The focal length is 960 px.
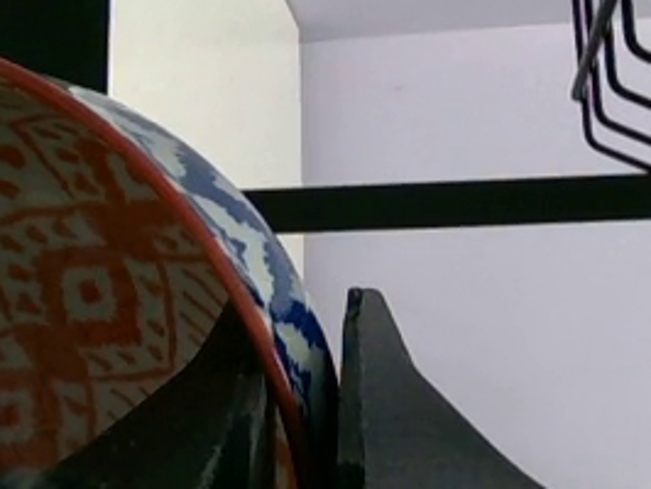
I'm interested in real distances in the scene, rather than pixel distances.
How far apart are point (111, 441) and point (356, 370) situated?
28 mm

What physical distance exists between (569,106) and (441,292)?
0.803ft

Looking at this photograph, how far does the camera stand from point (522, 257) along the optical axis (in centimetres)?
100.7

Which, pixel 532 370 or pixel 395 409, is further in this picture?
pixel 532 370

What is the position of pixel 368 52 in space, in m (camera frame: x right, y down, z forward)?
(0.049, -0.216, 1.064)

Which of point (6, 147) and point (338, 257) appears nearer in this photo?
point (6, 147)

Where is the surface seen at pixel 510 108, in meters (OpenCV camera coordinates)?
(0.202, -0.148, 1.032)

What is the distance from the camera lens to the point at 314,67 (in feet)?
3.511

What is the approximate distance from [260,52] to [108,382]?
2.241 feet

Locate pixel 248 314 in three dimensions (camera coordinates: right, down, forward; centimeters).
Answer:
(-0.9, 0.8, 10.8)

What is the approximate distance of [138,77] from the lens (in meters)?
0.506

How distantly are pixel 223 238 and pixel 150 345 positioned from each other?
2.19 inches

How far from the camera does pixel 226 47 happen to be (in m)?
0.703

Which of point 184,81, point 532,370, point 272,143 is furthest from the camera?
point 532,370

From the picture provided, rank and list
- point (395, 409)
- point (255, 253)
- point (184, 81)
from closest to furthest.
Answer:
point (395, 409), point (255, 253), point (184, 81)

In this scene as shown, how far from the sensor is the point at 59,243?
16.2 centimetres

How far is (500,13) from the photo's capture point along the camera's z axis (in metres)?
1.006

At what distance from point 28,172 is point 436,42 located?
3.088ft

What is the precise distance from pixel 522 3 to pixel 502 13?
0.028 m

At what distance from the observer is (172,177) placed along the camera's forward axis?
0.380 ft

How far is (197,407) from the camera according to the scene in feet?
0.314

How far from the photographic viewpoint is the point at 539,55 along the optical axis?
1.036m

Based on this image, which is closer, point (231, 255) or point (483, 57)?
point (231, 255)
